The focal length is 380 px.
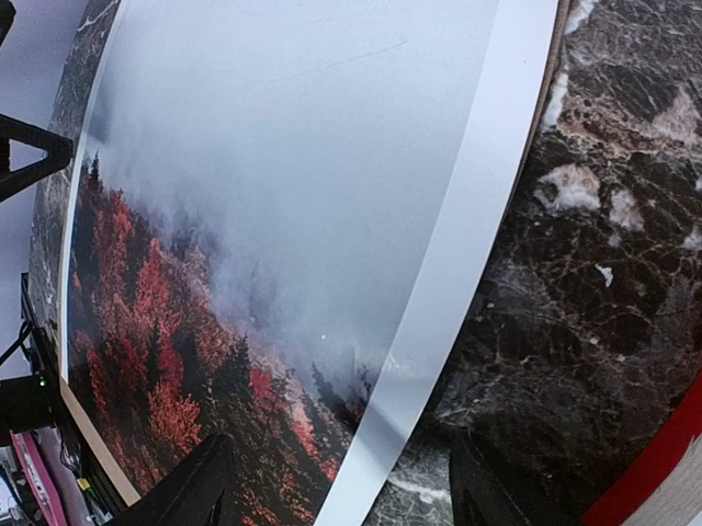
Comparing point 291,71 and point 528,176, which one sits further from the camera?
point 291,71

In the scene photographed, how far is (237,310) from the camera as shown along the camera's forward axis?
0.135m

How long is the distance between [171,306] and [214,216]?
2.04 inches

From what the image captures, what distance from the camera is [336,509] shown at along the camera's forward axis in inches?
4.46

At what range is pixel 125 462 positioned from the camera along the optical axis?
0.211 meters

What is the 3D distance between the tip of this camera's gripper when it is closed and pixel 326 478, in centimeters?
3.2

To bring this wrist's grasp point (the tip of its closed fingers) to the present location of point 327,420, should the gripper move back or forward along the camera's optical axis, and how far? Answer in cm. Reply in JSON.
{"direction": "forward", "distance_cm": 2.1}

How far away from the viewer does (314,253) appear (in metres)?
0.115

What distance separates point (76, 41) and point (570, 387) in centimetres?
49.4

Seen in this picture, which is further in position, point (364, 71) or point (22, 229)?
point (22, 229)

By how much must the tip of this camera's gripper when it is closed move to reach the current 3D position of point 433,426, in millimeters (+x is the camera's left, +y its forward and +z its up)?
(-26, 6, 5)

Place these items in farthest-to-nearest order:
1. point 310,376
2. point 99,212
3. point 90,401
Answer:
point 90,401 > point 99,212 > point 310,376

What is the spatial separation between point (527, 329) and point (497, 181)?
0.038m

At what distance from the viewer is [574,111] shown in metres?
0.076

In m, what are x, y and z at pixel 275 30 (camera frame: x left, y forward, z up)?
(0.025, 0.123, 0.089)

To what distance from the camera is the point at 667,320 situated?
66mm

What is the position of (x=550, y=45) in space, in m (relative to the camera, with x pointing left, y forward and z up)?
(-0.053, 0.074, 0.055)

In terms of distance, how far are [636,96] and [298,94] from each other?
10.2 cm

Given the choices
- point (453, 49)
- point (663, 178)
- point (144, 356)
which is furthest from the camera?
point (144, 356)

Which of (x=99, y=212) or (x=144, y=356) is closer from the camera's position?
(x=144, y=356)

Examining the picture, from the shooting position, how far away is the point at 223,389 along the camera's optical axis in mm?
143

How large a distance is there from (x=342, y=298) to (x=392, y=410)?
0.036 meters

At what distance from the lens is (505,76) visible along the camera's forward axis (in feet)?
0.268

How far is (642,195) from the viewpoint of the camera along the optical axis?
6.9 centimetres

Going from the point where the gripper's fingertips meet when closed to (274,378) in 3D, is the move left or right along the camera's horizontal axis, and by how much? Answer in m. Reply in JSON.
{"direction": "left", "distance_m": 0.024}

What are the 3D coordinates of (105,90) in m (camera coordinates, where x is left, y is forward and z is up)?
(0.166, 0.211, 0.123)
